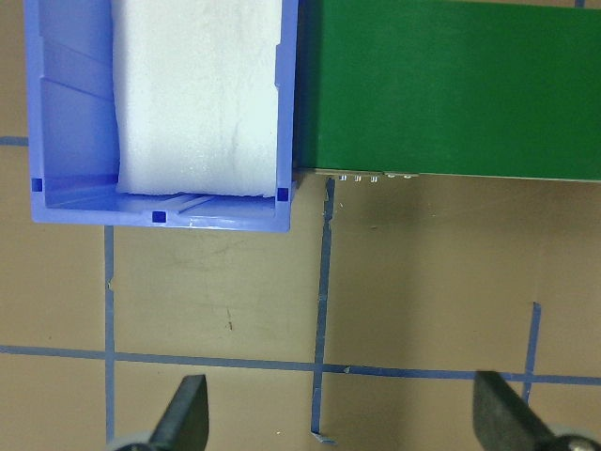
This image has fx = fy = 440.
Which way and how far, on each of its three axes, should the hand travel to reach the white foam?
(1) 119mm left, 187mm up and 281mm forward
(2) 119mm right, 187mm up and 281mm forward
(3) 119mm left, 187mm down and 281mm forward
(4) 119mm right, 187mm down and 281mm forward
=> (1) 119mm left, 187mm up and 281mm forward
